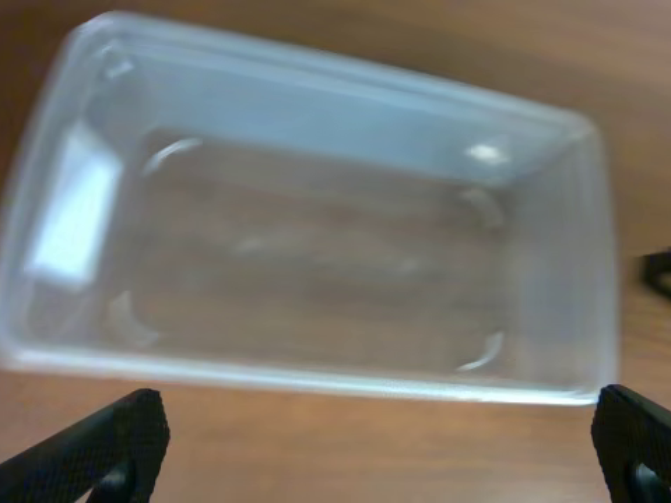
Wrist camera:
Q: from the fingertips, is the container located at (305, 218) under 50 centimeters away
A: Yes.
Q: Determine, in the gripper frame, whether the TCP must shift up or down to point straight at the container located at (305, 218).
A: Down.
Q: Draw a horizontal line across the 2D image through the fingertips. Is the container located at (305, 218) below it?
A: No.
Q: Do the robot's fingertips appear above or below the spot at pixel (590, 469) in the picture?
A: Above.
